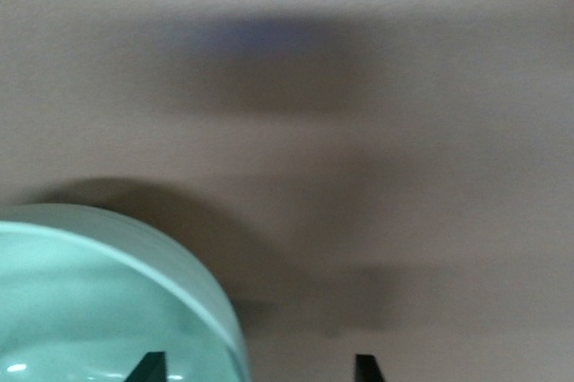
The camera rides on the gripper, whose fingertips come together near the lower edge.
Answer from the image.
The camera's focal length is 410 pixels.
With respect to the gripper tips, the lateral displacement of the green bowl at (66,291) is 8.4cm to the left.
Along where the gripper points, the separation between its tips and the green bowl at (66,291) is 1.2cm.
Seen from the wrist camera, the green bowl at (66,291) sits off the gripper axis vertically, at 2.9cm up.
